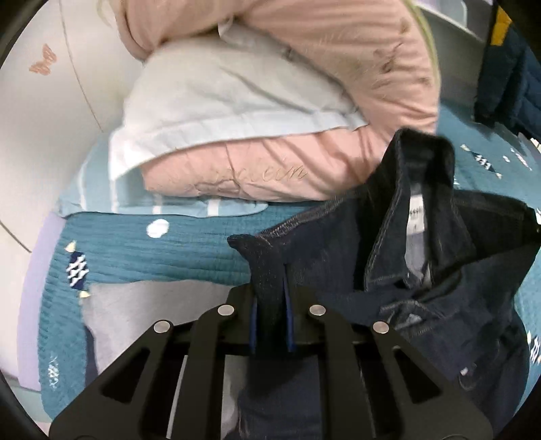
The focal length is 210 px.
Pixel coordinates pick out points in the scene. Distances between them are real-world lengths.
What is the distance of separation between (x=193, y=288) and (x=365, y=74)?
310mm

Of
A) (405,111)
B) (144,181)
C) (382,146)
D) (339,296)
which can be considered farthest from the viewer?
(144,181)

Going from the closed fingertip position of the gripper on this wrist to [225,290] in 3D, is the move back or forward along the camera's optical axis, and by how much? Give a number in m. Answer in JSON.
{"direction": "forward", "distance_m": 0.083}

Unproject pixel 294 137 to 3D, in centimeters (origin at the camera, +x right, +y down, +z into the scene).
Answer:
(2.8, -9.9, 23.9)

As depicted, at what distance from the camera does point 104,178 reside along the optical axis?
1.016 ft

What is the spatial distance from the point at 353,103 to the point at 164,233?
337 mm

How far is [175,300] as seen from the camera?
0.193 m

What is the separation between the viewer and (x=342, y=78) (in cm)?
20.2

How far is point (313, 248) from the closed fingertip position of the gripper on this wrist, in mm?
57

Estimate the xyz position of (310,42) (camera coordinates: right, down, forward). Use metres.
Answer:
(0.045, -0.200, 0.170)

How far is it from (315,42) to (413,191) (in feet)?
0.690

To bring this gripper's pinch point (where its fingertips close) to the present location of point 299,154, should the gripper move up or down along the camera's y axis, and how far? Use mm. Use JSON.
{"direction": "up", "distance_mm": 112}

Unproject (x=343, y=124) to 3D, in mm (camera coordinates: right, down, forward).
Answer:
(93, -121, 236)

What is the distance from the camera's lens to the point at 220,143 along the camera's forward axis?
24.0 cm

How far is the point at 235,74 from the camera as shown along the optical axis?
20.5 centimetres

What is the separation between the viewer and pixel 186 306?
190 mm

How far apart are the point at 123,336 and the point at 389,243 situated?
0.293m

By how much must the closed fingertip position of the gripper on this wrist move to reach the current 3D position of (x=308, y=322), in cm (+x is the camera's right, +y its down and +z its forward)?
(1.4, 0.4, -6.0)

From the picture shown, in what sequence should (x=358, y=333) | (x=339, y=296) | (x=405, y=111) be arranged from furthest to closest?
(x=405, y=111) → (x=339, y=296) → (x=358, y=333)

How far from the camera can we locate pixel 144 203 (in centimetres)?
32.3

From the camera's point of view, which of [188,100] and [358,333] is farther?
[188,100]

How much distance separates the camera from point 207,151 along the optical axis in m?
0.242

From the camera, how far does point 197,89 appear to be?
207 mm

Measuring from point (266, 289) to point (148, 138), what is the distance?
236mm

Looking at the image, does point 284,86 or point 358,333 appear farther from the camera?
point 284,86

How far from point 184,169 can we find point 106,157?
0.243 metres

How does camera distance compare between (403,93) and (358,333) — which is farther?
(403,93)
